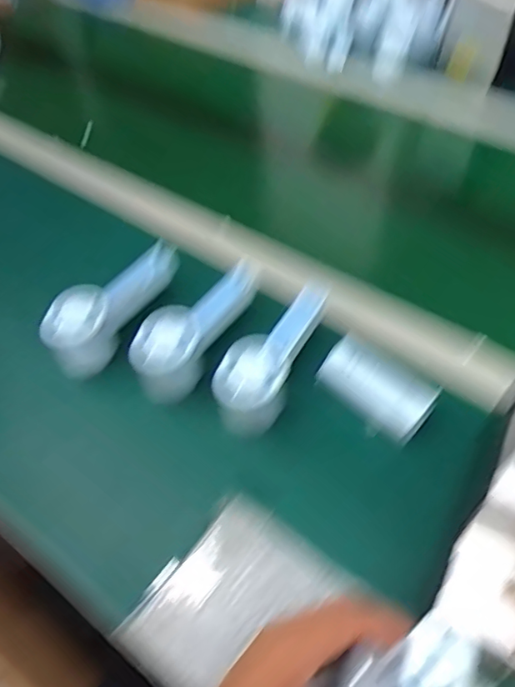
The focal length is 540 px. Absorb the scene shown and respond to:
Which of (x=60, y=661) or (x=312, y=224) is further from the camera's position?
(x=312, y=224)

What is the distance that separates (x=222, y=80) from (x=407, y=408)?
110.8cm

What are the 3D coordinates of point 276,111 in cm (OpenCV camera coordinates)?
(5.1, -63.4, 148.7)

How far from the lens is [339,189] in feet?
5.938

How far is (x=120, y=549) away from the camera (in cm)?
64.1

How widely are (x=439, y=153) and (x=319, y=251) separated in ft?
3.477

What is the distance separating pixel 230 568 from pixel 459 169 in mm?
786

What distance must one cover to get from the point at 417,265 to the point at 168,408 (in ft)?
2.186

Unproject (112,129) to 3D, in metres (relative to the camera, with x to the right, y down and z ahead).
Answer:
(-0.323, -0.477, 1.216)

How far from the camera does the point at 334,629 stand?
321 mm

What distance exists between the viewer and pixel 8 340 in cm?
56.3

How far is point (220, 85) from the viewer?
131.9 cm

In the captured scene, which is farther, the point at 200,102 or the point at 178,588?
the point at 200,102

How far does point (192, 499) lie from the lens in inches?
25.84

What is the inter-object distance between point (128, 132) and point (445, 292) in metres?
0.786

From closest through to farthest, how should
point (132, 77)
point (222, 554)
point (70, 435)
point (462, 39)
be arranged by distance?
point (222, 554) → point (70, 435) → point (462, 39) → point (132, 77)

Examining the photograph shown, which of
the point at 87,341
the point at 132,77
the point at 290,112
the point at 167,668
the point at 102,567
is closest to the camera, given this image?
the point at 167,668

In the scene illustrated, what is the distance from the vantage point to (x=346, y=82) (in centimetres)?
92.6

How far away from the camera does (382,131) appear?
165.1cm

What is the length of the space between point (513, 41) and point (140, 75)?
740 mm

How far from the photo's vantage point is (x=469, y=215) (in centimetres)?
97.5

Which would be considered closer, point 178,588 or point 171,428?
point 178,588

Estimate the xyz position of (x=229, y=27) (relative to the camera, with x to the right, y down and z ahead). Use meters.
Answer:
(-0.061, -0.693, 1.197)
